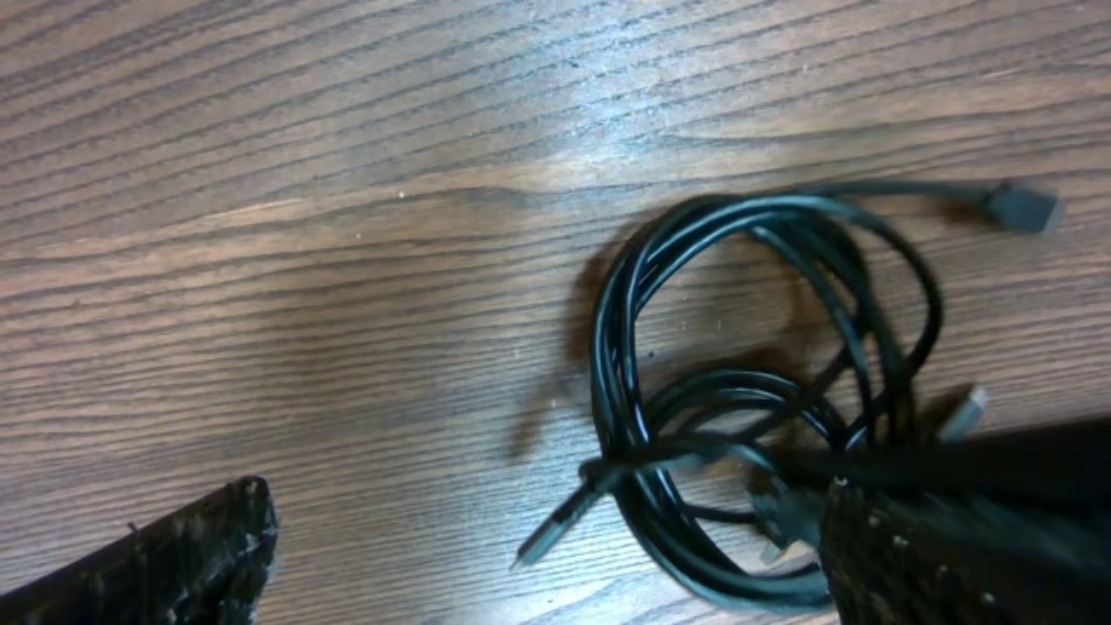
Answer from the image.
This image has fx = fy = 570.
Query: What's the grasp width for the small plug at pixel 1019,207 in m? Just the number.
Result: 0.015
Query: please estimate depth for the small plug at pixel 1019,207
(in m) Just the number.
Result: 0.200
